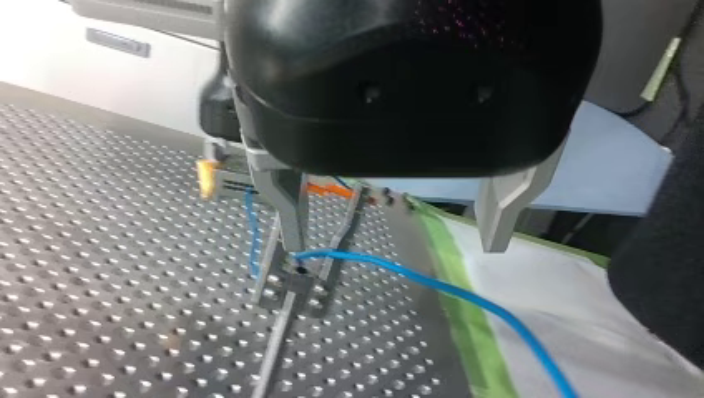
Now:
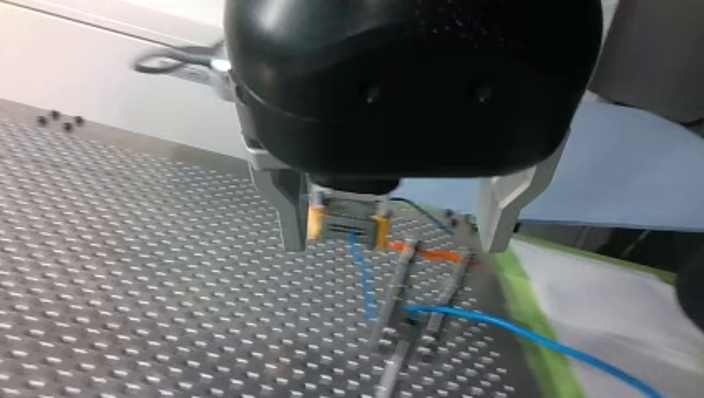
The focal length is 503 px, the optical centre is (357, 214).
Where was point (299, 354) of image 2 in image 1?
[201, 324]
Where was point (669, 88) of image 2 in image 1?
[610, 79]
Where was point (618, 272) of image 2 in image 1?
[552, 253]
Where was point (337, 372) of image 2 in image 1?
[242, 344]
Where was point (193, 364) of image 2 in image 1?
[72, 333]
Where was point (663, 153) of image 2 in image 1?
[601, 140]
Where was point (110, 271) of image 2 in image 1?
out of view
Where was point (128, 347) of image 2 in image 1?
out of view
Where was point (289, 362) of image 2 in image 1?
[185, 332]
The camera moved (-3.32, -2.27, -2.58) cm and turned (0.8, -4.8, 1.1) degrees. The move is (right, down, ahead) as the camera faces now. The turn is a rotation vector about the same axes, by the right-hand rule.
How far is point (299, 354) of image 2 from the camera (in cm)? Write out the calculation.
In image 1: (201, 324)
Lens distortion: small
Corrected for the turn = (201, 324) rotated by (-0.8, 4.8, -1.1) degrees = (248, 331)
Shift in x = 248 - 299 = -51 px
Pixels from centre = 248 - 357 = -109 px
Depth = (focal length * move right - pixels from centre * move ahead) / shift = (503 * (-3.32) - (-109) * (-2.58)) / (-51) = (-1669.96 - 281.22) / (-51) = -1951.18 / (-51) = 38.3 cm
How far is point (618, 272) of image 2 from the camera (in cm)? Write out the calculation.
In image 1: (552, 253)
Lens distortion: small
Corrected for the turn = (552, 253) rotated by (-0.8, 4.8, -1.1) degrees = (603, 257)
Shift in x = 603 - 618 = -15 px
Pixels from centre = 603 - 357 = 246 px
Depth = (focal length * move right - pixels from centre * move ahead) / shift = (503 * (-3.32) - 246 * (-2.58)) / (-15) = (-1669.96 - (-634.68)) / (-15) = -1035.28 / (-15) = 69.0 cm
